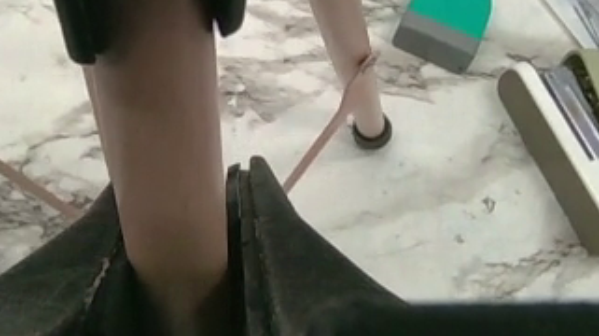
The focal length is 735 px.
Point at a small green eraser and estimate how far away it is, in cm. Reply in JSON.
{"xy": [450, 17], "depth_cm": 39.4}
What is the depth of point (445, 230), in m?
0.357
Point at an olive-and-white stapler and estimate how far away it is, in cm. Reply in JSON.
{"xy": [592, 152], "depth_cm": 35.4}
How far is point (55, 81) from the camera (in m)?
0.385
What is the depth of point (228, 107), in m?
0.384
